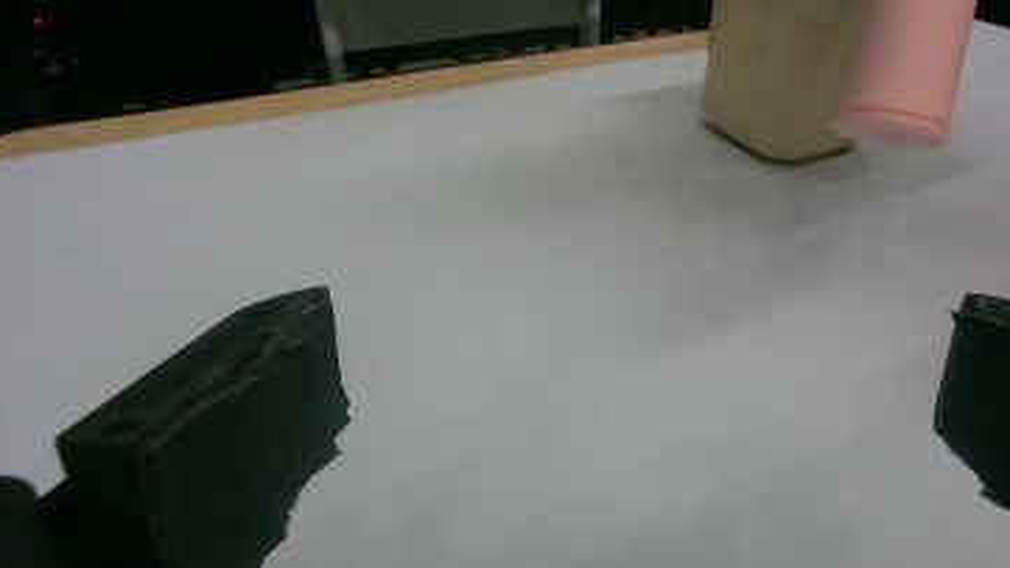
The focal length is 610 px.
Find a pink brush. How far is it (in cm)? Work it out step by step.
Location: (902, 96)
Endpoints: (868, 36), (963, 57)
Size in pixels = √((963 − 868)² + (57 − 36)²) = 97 px
Actual size ≈ 2.5 cm
Depth = focal length × actual size / size in pixels = 610 × 2.5 / 97 = 15.7 cm
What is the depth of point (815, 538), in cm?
16.8
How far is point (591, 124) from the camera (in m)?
0.376
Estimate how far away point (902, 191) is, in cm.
32.2
